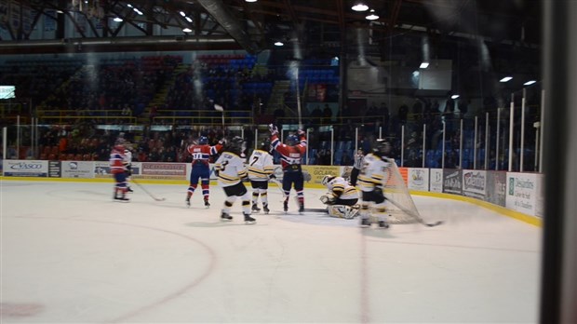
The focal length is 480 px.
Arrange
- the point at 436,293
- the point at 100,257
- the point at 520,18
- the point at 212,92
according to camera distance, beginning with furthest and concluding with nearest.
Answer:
the point at 212,92 → the point at 100,257 → the point at 436,293 → the point at 520,18

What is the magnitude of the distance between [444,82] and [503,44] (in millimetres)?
3634

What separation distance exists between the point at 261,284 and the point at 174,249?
1758mm

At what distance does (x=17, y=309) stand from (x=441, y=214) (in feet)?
23.5

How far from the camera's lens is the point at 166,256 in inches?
179

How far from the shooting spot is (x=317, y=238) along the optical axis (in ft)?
18.8

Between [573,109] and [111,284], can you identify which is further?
[111,284]

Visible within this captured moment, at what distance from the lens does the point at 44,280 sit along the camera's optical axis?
3482 mm

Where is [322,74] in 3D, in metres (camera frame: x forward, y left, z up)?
(12.97, -0.92, 2.39)

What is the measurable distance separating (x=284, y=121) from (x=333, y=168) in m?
2.29

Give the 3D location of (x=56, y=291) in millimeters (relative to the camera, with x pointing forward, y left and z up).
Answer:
(3168, 1540, -861)

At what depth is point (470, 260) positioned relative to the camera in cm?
446

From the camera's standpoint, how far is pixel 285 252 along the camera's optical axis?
4801 millimetres

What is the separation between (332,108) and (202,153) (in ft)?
20.8

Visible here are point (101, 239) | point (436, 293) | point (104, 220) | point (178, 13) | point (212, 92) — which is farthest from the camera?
point (212, 92)

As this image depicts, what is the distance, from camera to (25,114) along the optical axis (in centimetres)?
1952

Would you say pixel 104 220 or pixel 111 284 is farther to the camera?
pixel 104 220

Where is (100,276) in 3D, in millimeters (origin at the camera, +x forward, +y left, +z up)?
(3691, 1449, -881)

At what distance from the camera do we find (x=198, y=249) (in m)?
4.96

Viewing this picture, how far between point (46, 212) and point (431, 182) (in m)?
8.73

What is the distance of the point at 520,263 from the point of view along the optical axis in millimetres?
3975

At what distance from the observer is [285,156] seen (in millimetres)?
8078

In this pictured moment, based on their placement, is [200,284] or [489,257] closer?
[200,284]
